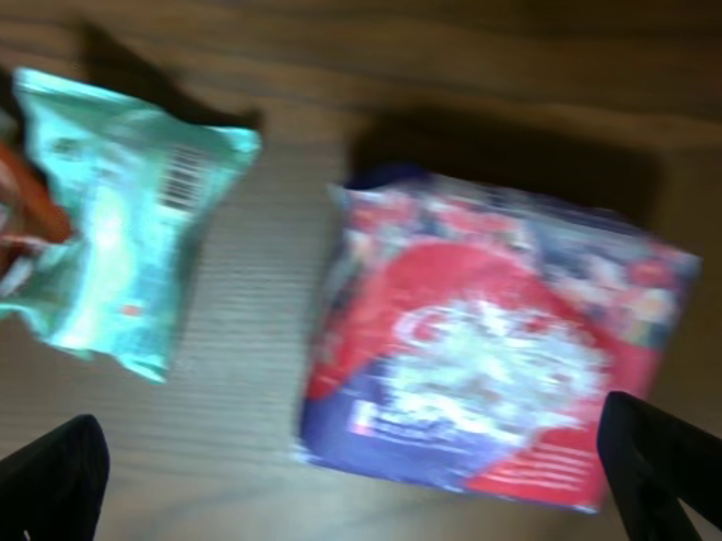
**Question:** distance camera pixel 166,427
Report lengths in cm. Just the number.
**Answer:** 24.9

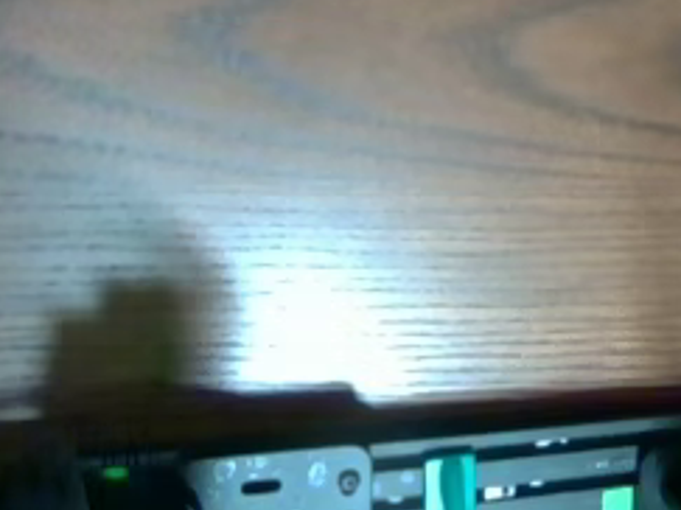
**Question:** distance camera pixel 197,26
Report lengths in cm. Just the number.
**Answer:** 36.6

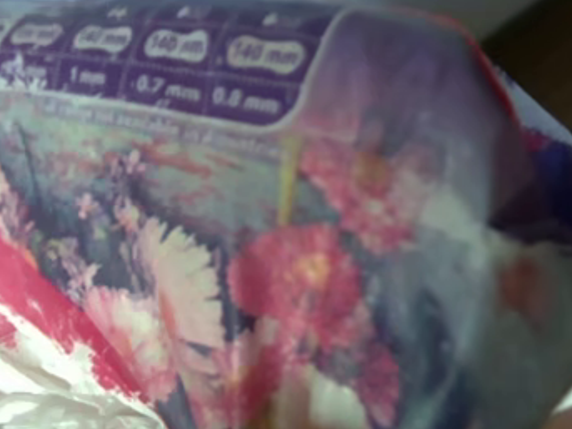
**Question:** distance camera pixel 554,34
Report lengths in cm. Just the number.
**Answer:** 23.3

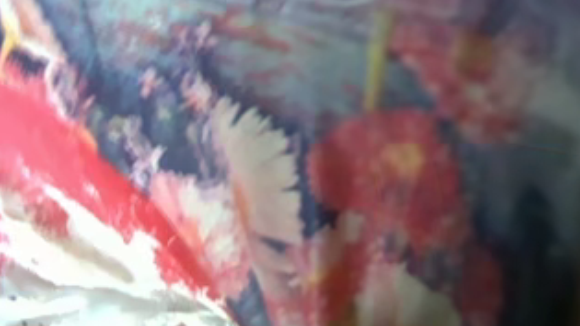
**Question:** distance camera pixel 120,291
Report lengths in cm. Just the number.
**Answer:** 9.8

